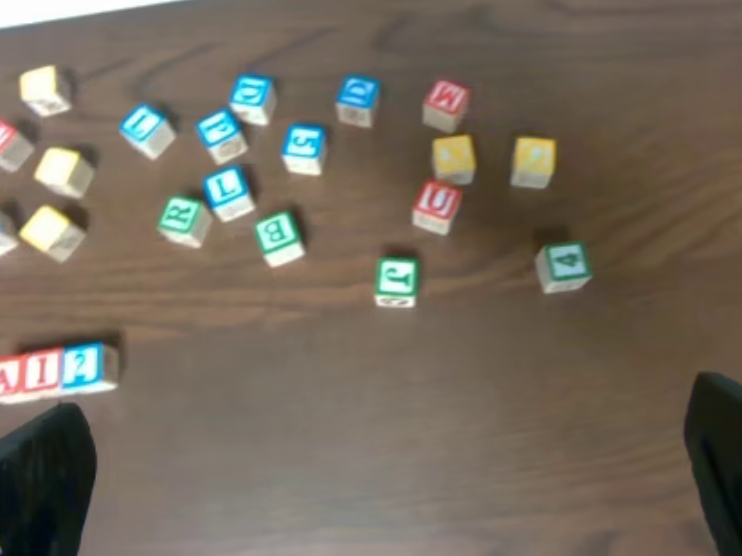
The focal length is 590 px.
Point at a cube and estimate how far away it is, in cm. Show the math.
Location: (276, 231)
Edge pixels: (270, 216), (288, 261)
Size in pixels = √((288 - 270)² + (261 - 216)²) = 48 px
Real size ≈ 3.9 cm
Distance from the camera = focal length × real size / size in pixels = 590 × 3.9 / 48 = 47.9 cm
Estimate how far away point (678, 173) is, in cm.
49.3
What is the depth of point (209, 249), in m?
0.493
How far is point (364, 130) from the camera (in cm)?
52.8
